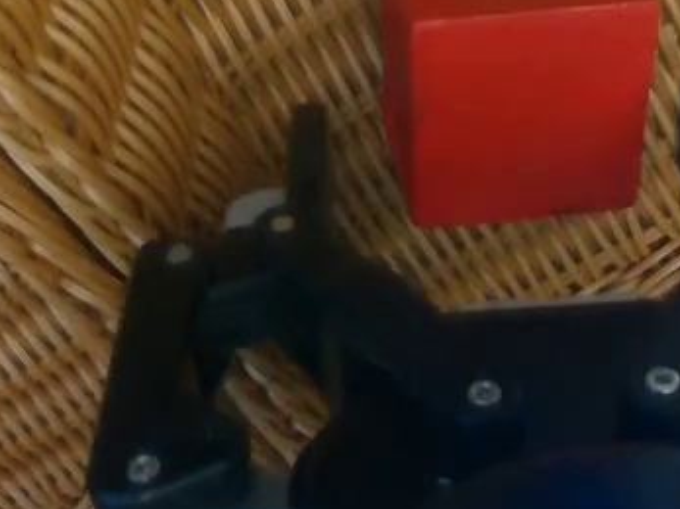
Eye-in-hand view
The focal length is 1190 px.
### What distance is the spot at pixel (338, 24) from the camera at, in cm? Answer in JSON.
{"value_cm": 29.6}

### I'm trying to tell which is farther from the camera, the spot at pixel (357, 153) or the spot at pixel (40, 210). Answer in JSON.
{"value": "spot at pixel (357, 153)"}

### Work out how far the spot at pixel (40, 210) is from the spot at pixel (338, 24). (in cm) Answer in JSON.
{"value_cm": 9.0}

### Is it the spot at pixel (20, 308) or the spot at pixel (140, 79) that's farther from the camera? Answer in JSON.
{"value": "spot at pixel (20, 308)"}

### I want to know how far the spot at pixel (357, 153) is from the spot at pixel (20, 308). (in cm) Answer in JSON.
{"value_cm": 10.5}

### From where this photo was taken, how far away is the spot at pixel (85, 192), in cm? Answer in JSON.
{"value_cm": 24.9}

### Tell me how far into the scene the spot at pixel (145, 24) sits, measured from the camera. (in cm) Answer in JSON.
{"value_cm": 28.2}

